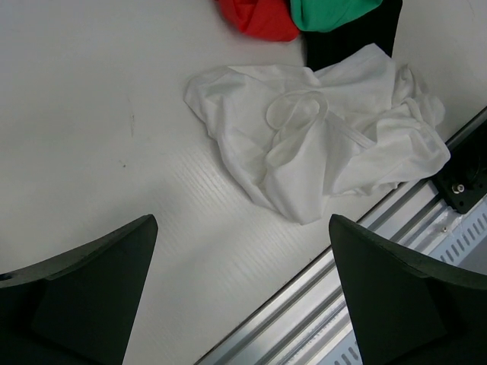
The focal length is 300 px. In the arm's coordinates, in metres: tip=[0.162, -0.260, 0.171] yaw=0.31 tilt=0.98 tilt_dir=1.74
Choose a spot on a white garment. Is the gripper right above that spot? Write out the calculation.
White garment: at (303, 136)
Spot straight below the gripper: (210, 215)
Offset right in the picture: about 0.086 m
Offset up in the picture: about 0.078 m
Picture right, in the arm's axes = (cos(yaw), sin(yaw)) = (cos(0.31), sin(0.31)) = (0.952, 0.305)
Picture up, in the arm's axes = (-sin(yaw), cos(yaw)) = (-0.305, 0.952)
Move = offset right * picture right + offset up * picture up = 0.086 * (0.952, 0.305) + 0.078 * (-0.305, 0.952) = (0.058, 0.100) m
New position = tip + move = (0.162, -0.260) + (0.058, 0.100) = (0.220, -0.160) m
Distance to move = sqrt(0.058^2 + 0.100^2) = 0.116 m
Lined up (within 0.02 m)? 0.116 >= 0.02, so no
